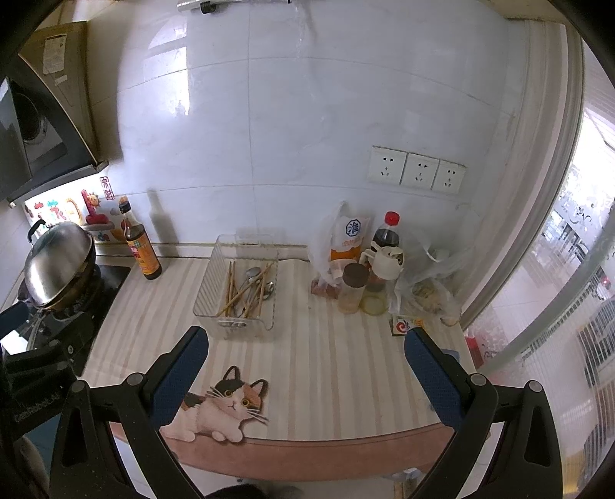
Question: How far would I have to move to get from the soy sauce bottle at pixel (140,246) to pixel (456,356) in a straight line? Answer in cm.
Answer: That's roughly 85 cm.

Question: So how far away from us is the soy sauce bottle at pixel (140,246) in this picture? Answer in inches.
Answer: Roughly 20 in.

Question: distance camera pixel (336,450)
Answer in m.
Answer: Approximately 0.33 m.

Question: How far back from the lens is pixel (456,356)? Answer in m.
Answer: 0.46 m from the camera.

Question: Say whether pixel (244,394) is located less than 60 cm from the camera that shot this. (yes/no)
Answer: Yes.

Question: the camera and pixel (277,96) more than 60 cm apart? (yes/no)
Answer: No.

